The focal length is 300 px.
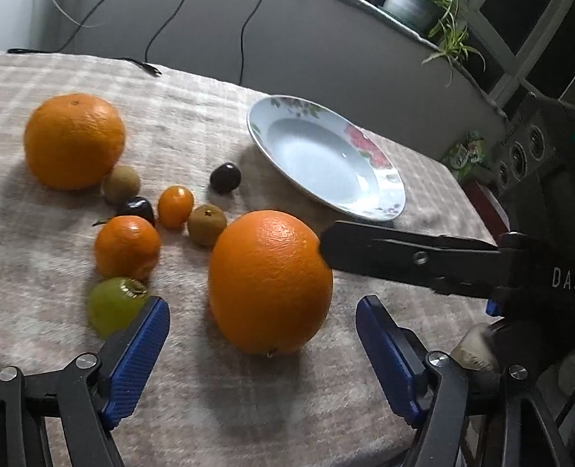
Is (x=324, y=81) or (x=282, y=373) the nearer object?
(x=282, y=373)

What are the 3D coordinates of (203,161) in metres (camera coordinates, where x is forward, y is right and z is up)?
(0.239, -0.070, 0.060)

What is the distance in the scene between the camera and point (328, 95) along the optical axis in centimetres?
67.9

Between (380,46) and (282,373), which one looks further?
(380,46)

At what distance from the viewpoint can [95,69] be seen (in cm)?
24.8

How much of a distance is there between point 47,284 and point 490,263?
195mm

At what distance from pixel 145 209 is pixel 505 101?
8.000ft

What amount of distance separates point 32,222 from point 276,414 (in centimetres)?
18.1

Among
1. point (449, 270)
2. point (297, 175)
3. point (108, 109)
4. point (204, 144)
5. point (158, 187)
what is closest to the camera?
point (449, 270)

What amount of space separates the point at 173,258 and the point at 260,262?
2.77 inches

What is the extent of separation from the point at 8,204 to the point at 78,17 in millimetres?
521

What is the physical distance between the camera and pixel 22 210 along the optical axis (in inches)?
5.22

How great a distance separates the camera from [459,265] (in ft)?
0.274

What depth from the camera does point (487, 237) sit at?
17.60 inches

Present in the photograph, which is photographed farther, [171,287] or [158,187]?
[158,187]

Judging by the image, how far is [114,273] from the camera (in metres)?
0.131

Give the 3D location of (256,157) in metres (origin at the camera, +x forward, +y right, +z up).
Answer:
(0.274, -0.029, 0.071)

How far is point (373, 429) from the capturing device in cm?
15.7

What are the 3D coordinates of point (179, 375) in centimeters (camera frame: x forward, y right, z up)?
(13.1, -5.2, -7.2)

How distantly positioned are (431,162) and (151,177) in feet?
1.681

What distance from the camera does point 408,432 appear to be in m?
0.166

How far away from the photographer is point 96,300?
4.57 inches

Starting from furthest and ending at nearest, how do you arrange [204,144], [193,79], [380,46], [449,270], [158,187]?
1. [380,46]
2. [193,79]
3. [204,144]
4. [158,187]
5. [449,270]
